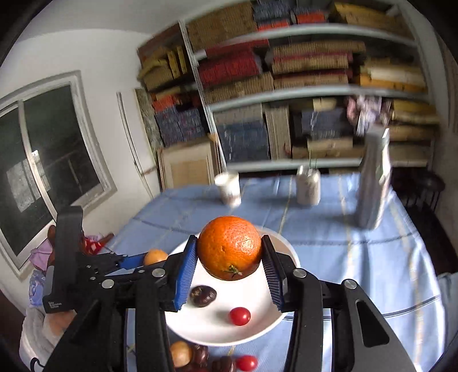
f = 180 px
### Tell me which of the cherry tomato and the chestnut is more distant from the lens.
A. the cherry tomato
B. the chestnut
B. the chestnut

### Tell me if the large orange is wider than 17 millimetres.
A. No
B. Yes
B. Yes

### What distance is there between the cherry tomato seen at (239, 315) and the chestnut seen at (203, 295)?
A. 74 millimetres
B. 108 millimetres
A. 74 millimetres

